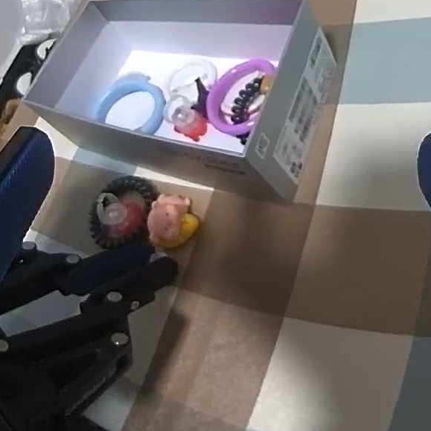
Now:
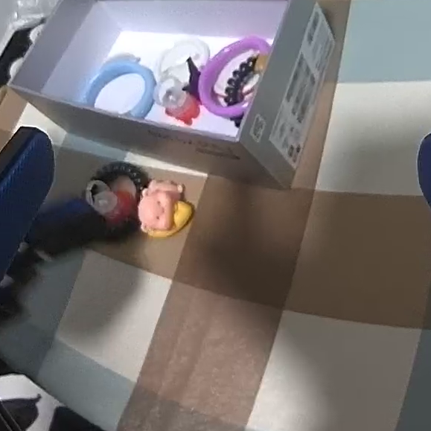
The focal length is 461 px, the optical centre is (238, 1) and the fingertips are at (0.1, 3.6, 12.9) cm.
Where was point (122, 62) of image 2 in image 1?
[132, 81]
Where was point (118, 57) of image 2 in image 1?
[129, 76]
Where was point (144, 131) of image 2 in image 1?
[154, 146]
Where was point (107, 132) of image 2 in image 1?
[117, 147]
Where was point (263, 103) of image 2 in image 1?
[268, 122]
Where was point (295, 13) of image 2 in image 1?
[299, 37]
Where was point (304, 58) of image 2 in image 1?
[306, 80]
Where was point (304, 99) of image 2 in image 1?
[307, 119]
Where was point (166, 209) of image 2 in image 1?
[174, 221]
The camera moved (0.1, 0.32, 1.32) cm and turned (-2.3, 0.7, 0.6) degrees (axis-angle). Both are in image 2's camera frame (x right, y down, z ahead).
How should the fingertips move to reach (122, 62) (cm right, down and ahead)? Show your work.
Same point in image 1: (132, 81)
Lens distortion: small
With the camera's turn undone = (132, 81) rotated by (2.3, -0.7, -0.6) degrees = (127, 63)
Shift in x = 127 - 122 = 5 px, too small to triangulate
Depth: about 30.7 cm
Right of the camera: about -7.9 cm
Down from the camera: about 4.2 cm
Offset = (right, down, depth) - fingertips = (-7.9, 4.2, 30.7) - (0.1, 3.6, 12.9) = (-8.0, 0.6, 17.8) cm
If I closed now, would that point be between the fingertips? no
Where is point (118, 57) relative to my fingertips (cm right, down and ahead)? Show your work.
Same point in image 1: (129, 76)
Lens distortion: small
With the camera's turn undone = (129, 76) rotated by (2.3, -0.7, -0.6) degrees = (124, 58)
Shift in x = 124 - 118 = 6 px, too small to triangulate
Depth: about 30.7 cm
Right of the camera: about -8.2 cm
Down from the camera: about 3.8 cm
Offset = (right, down, depth) - fingertips = (-8.2, 3.8, 30.7) - (0.1, 3.6, 12.9) = (-8.3, 0.2, 17.8) cm
If I closed now, would that point be between the fingertips? no
